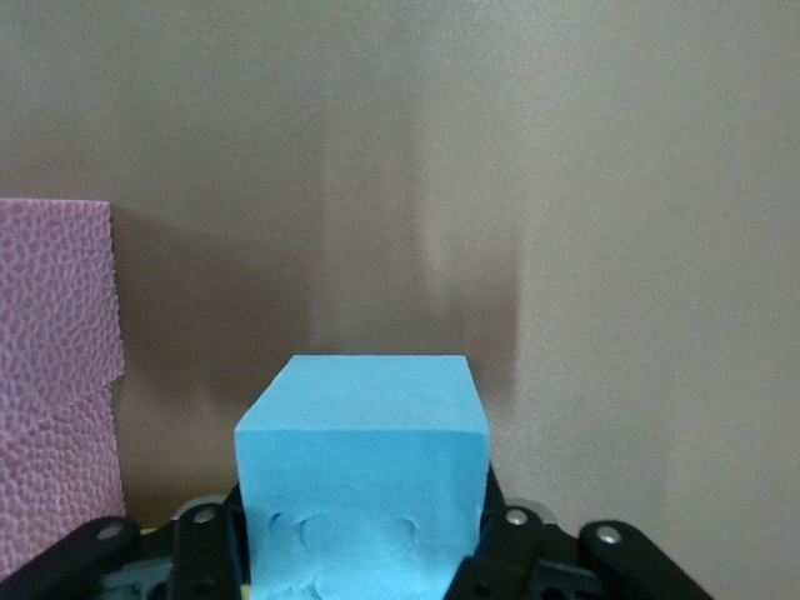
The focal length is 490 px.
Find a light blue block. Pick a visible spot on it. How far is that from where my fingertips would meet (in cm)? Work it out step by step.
Where the fingertips would meet: pixel (373, 488), depth ≈ 16.4 cm
Light blue block: pixel (363, 450), depth ≈ 11.1 cm
Ahead = object depth − fingertip depth = 11.1 − 16.4 = -5.3 cm
Right of the fingertips ≈ 0.1 cm
Down from the fingertips ≈ -2.9 cm
Straight-line distance = √(ahead² + right² + down²) = √((-5.3)² + 0.1² + (-2.9)²) = 6.0 cm
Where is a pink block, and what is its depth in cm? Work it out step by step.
Position in the image: (59, 309)
Opposite edges: (61, 201), (61, 406)
Size in pixels = 406 − 201 = 205 px
True size ≈ 5.9 cm
Distance from the camera = focal length × true size / size in pixels = 490 × 5.9 / 205 = 14.1 cm
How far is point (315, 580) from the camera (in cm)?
11.9
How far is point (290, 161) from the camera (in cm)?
15.4
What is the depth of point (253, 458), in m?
0.11
